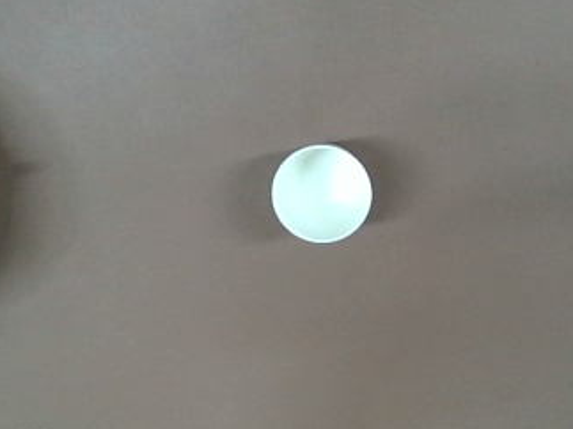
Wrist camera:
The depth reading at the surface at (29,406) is 686 mm.
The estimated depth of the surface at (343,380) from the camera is 656 mm.
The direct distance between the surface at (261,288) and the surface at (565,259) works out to 277 mm.
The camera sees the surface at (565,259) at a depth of 614 mm.
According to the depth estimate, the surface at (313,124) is 602 mm from the camera.
